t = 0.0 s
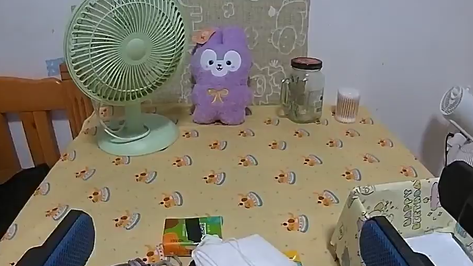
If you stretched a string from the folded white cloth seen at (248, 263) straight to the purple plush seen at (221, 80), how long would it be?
It's about 47.5 centimeters.

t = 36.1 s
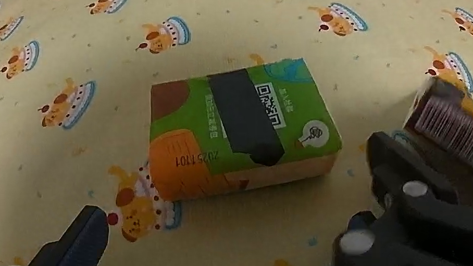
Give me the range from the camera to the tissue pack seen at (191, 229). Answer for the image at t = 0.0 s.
It's roughly 38.1 centimeters from the lens.

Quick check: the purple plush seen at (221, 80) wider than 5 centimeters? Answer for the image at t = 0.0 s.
Yes.

